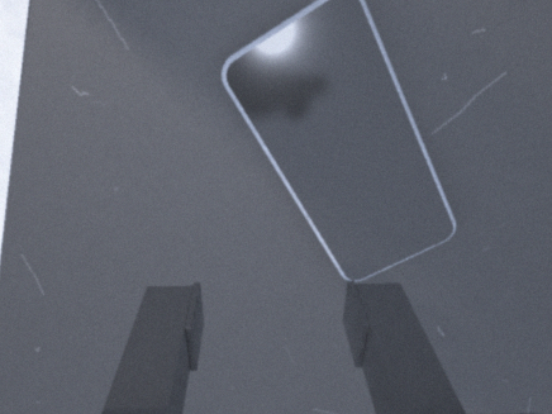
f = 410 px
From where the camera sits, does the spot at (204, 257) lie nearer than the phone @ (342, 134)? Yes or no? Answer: no
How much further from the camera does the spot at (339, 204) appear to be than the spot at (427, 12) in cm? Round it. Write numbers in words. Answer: three centimetres
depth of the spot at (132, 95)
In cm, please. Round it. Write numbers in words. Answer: twenty centimetres
